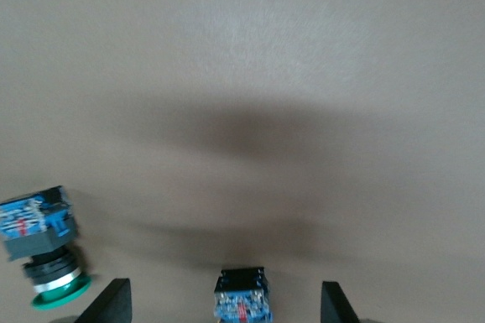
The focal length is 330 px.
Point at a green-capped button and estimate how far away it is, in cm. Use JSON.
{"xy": [43, 245], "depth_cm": 21.1}
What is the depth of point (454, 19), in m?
0.185
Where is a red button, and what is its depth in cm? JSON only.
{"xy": [244, 312], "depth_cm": 21.5}
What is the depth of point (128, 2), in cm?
19.5
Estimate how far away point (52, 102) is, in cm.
21.4
